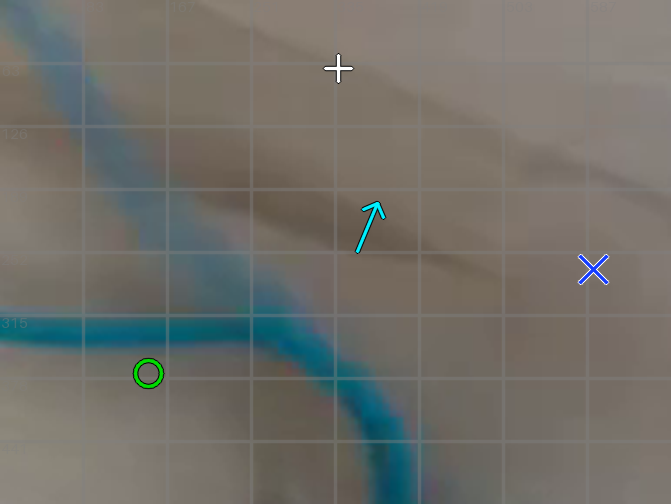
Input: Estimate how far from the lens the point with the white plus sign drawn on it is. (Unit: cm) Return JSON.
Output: {"value_cm": 8.0}
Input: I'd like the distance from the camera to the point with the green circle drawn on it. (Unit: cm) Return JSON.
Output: {"value_cm": 8.3}
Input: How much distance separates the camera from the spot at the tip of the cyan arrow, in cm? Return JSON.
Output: {"value_cm": 8.2}
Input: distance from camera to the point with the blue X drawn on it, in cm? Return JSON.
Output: {"value_cm": 8.6}
